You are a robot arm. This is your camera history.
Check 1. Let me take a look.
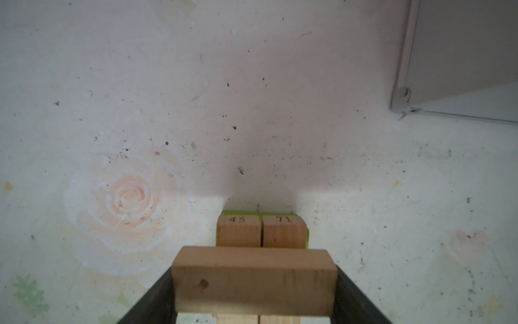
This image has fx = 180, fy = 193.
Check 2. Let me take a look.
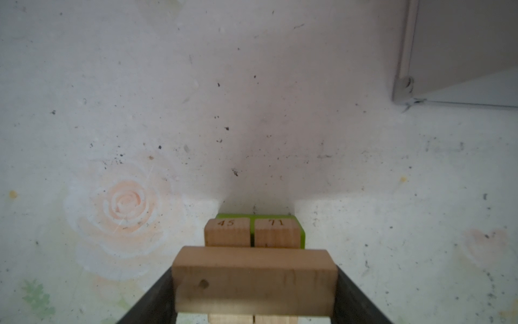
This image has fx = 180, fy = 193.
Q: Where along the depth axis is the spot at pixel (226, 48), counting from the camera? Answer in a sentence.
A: Measured from the camera, the spot at pixel (226, 48) is 12.6 cm away.
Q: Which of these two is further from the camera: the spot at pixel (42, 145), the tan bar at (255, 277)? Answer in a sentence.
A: Looking at the spot at pixel (42, 145) and the tan bar at (255, 277), the one further back is the spot at pixel (42, 145).
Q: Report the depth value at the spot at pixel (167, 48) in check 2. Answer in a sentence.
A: Seen from the camera, the spot at pixel (167, 48) in check 2 lies at a depth of 12.6 cm.
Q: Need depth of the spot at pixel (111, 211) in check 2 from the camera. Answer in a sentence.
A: The spot at pixel (111, 211) in check 2 sits 14.1 cm from the camera.
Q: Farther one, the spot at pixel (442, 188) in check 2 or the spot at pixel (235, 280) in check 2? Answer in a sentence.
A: Given the spot at pixel (442, 188) in check 2 and the spot at pixel (235, 280) in check 2, the farther one from the lens is the spot at pixel (442, 188) in check 2.
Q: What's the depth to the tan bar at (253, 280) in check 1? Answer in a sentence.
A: From the lens, the tan bar at (253, 280) in check 1 is about 8.4 cm away.
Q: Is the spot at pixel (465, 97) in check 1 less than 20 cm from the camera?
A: Yes
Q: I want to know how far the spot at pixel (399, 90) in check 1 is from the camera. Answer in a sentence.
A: From the lens, the spot at pixel (399, 90) in check 1 is about 13.1 cm away.
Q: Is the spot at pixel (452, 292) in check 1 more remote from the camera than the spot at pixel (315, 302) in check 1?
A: Yes
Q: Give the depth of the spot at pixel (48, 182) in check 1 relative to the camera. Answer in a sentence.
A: Along the camera's viewing axis, the spot at pixel (48, 182) in check 1 is 13.5 cm out.
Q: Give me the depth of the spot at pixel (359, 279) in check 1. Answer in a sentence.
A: The image puts the spot at pixel (359, 279) in check 1 at a depth of 15.8 cm.
